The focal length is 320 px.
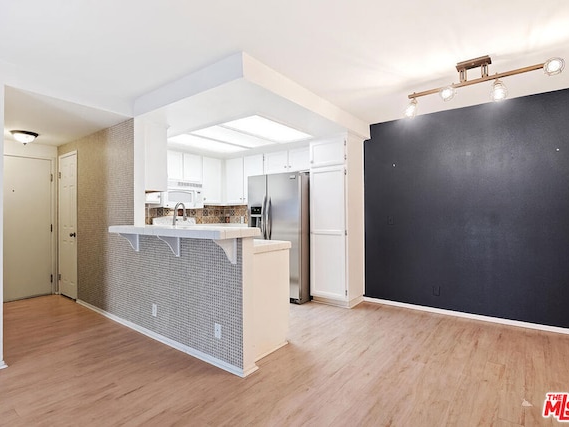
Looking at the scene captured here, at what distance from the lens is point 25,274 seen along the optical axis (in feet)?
14.8

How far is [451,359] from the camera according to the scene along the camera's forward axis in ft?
8.86

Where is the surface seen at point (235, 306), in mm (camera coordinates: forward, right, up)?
(2414, -371, -699)

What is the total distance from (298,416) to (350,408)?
34 cm

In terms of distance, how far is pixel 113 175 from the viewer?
3.72 meters

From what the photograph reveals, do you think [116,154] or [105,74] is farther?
[116,154]

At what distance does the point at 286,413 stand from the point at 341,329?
1.54 metres

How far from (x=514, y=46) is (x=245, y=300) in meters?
2.77

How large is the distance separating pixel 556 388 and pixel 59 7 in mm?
4043

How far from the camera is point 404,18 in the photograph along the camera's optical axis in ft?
6.93

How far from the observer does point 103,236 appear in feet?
12.7

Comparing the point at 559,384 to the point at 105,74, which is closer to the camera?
the point at 559,384

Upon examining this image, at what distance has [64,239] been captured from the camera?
4656 mm

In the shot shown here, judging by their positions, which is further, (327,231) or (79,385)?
(327,231)

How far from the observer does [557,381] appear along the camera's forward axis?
2.38 metres

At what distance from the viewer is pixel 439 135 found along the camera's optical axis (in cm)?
397

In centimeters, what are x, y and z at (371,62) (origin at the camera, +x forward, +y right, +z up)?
(269, 71, 124)

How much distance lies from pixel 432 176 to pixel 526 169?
897 mm

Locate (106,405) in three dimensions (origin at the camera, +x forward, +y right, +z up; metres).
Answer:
(2.00, -1.13, -1.21)

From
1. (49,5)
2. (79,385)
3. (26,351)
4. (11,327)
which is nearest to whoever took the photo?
(49,5)

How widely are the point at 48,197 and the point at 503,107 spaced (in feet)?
20.1

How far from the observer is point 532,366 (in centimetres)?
259

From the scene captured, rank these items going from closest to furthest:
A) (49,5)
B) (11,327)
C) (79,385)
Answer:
(49,5), (79,385), (11,327)
